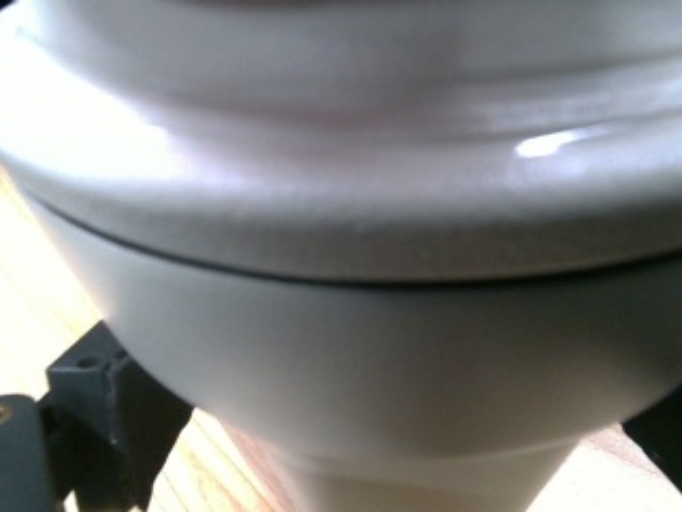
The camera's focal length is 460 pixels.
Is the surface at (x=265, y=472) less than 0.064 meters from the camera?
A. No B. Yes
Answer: A. No
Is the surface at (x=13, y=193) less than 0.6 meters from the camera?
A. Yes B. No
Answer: A. Yes
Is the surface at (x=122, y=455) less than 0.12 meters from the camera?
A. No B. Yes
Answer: B. Yes
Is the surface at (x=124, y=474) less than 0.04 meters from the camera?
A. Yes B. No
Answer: B. No
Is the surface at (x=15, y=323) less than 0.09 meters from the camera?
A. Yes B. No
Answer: B. No
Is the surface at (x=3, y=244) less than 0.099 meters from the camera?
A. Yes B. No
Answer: B. No
